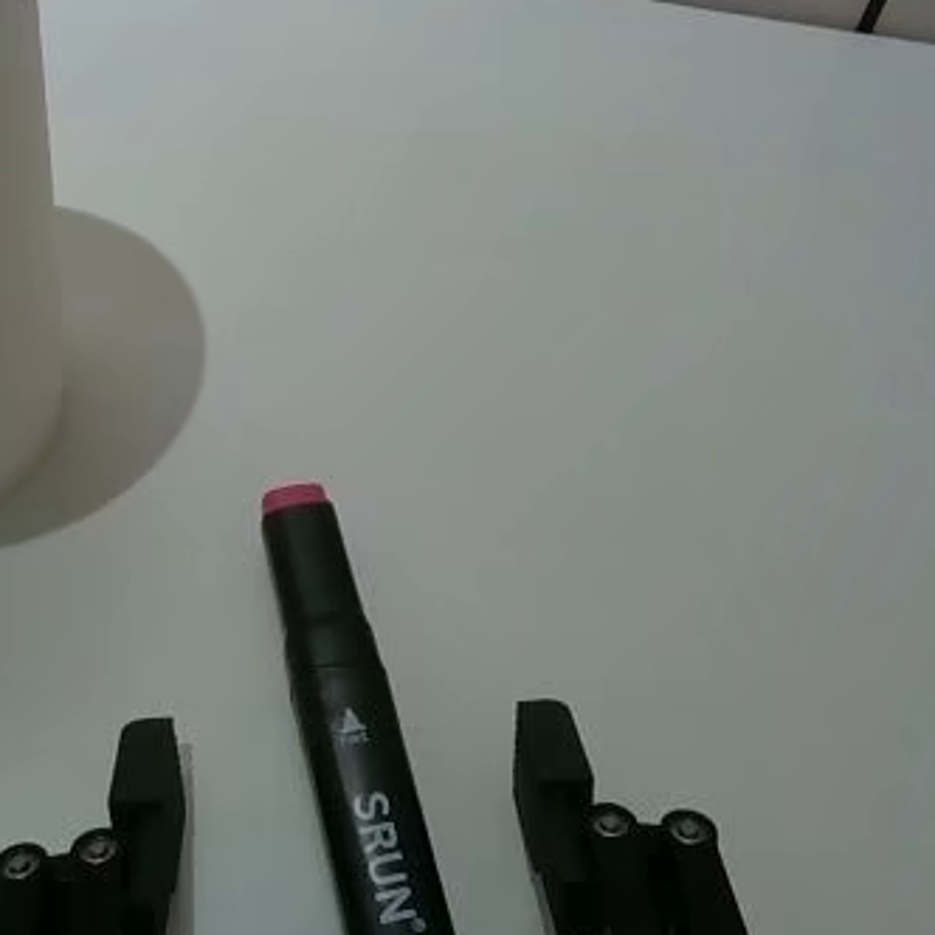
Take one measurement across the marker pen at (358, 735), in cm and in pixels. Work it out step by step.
True size ≈ 1.5 cm
Edge pixels: (309, 749), (399, 725)
Size in pixels = sqrt((399 - 309)^2 + (749 - 725)^2) = 93 px
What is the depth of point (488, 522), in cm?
21.3
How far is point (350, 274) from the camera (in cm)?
24.7
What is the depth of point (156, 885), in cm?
15.0
